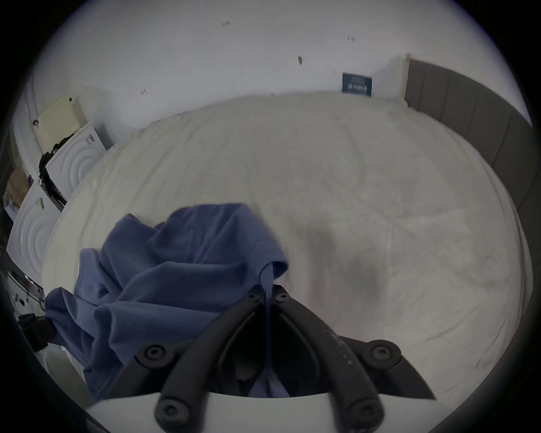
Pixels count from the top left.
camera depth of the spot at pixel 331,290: 13.7 cm.
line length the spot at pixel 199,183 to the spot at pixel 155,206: 9.1 cm.
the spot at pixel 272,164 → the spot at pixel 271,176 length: 3.0 cm.
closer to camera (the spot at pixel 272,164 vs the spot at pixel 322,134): The spot at pixel 272,164.
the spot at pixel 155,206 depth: 23.6 cm.
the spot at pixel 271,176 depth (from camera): 23.6 cm.
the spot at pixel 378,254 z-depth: 14.6 cm.
